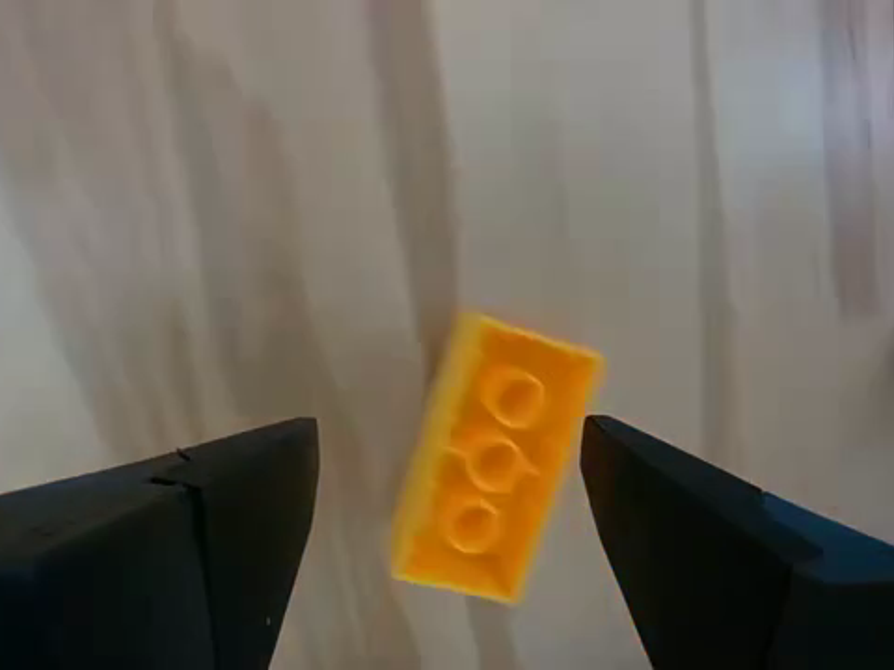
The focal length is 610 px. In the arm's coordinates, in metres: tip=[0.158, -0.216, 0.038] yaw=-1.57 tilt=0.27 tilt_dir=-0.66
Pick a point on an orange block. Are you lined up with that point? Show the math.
Orange block: at (494, 456)
Spot straight below the gripper: (407, 391)
Error right in the image: about 0.016 m
Error up in the image: about -0.011 m
Image right, in the arm's axes = (cos(yaw), sin(yaw)) = (cos(-1.57), sin(-1.57)) = (0.001, -1.000)
Image up, in the arm's axes = (-sin(yaw), cos(yaw)) = (1.000, 0.001)
Move = error right * image right + error up * image up = 0.016 * (0.001, -1.000) + (-0.011) * (1.000, 0.001) = (-0.011, -0.016) m
Goal = tip + move = (0.158, -0.216) + (-0.011, -0.016) = (0.147, -0.232) m
Distance to move = sqrt((-0.011)^2 + (-0.016)^2) = 0.019 m
Lined up (within 0.02 m)? 0.019 < 0.02, so yes
